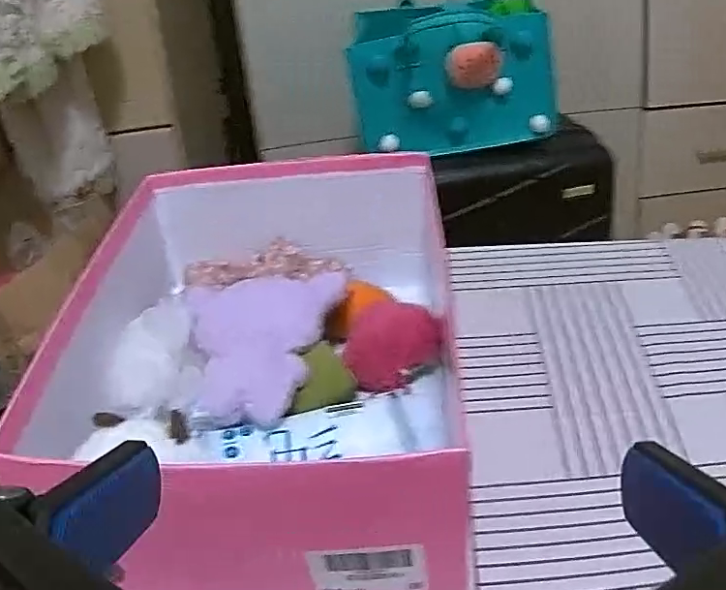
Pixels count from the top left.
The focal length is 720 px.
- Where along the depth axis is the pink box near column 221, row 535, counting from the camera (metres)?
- 0.283m
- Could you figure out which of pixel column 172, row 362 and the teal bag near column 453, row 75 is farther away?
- The teal bag near column 453, row 75
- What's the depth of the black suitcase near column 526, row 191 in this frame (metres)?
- 1.056m
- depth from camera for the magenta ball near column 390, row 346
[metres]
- 0.437m
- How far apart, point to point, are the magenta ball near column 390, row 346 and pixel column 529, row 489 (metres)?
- 0.122m
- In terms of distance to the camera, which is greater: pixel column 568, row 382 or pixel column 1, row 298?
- Pixel column 1, row 298
